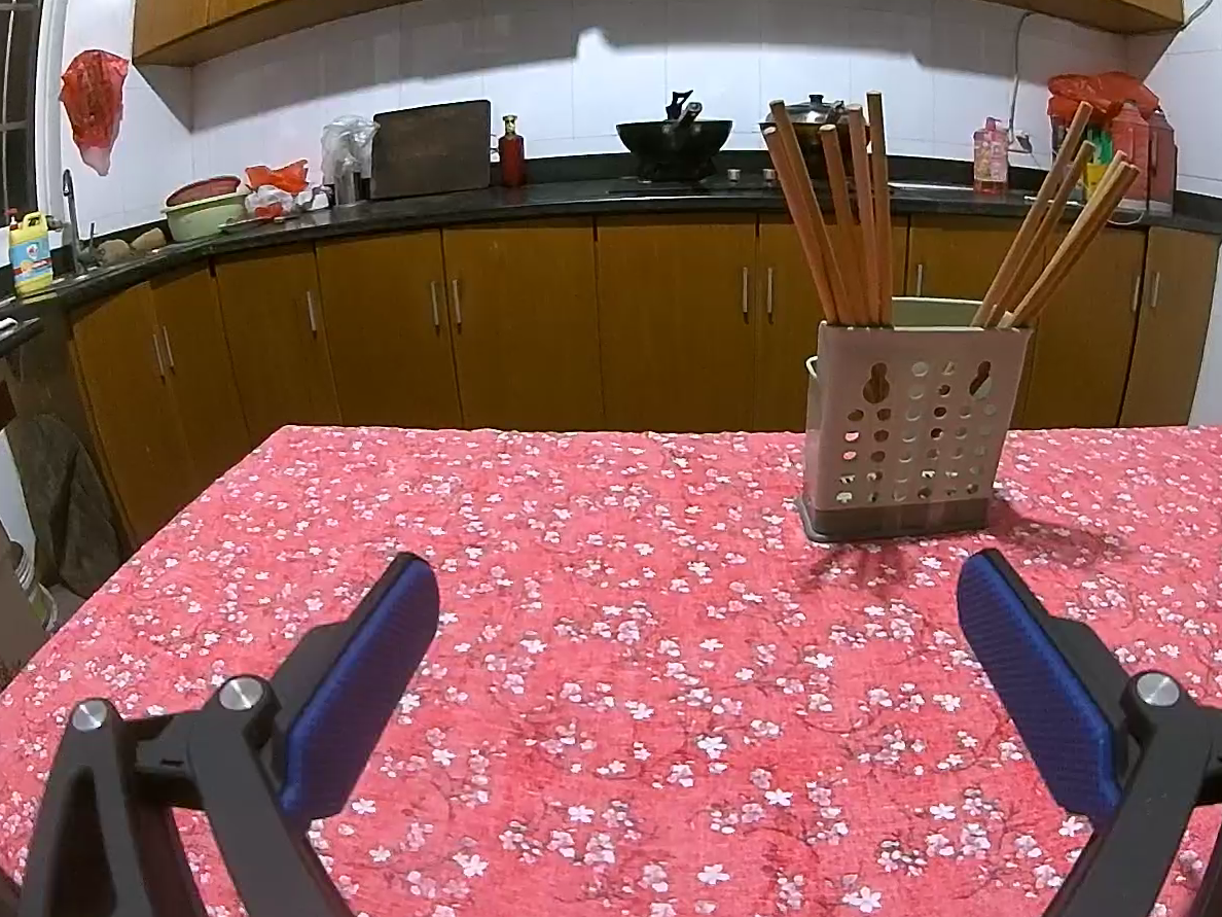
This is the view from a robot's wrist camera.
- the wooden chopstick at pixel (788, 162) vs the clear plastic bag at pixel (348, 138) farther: The clear plastic bag.
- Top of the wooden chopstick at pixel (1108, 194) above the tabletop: 24.3 cm.
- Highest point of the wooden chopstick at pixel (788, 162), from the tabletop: 24.6 cm.
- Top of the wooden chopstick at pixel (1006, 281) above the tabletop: 25.4 cm.
